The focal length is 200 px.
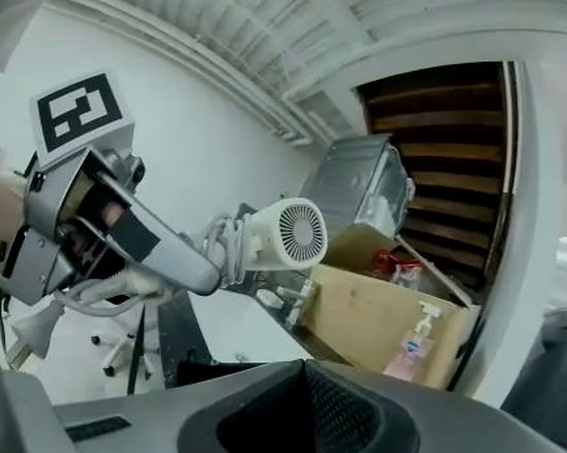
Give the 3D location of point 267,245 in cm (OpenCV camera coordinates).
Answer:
(-1.4, 1.6, 17.4)

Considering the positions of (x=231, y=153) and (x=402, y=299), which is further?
(x=231, y=153)

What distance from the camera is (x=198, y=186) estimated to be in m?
2.300

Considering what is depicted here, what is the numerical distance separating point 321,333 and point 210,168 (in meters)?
2.295

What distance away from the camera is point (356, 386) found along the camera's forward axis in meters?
0.062

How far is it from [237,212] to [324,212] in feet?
5.288

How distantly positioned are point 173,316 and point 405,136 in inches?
86.11

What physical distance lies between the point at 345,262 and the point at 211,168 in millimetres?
2085

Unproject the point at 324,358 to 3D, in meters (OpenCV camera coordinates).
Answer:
(0.110, 0.374, 0.476)

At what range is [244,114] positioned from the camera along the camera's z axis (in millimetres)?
2543

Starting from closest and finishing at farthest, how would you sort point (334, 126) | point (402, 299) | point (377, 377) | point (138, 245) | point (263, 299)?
1. point (377, 377)
2. point (138, 245)
3. point (402, 299)
4. point (263, 299)
5. point (334, 126)

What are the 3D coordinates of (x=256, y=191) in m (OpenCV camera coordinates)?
(-0.376, -0.476, 2.751)

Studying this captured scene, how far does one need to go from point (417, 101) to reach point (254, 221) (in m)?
1.991

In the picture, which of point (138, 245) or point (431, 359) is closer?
point (138, 245)

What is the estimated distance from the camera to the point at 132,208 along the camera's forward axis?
0.107 metres

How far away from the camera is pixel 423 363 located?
0.986 feet

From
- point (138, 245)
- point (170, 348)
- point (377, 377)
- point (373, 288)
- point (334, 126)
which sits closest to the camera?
point (377, 377)

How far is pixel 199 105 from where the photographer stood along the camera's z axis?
221.4cm

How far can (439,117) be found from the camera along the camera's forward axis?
51.47 inches

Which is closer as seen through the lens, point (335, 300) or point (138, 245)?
point (138, 245)

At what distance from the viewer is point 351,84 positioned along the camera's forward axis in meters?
1.579

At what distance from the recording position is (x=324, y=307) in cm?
63.8

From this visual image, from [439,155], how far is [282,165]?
205.8 centimetres
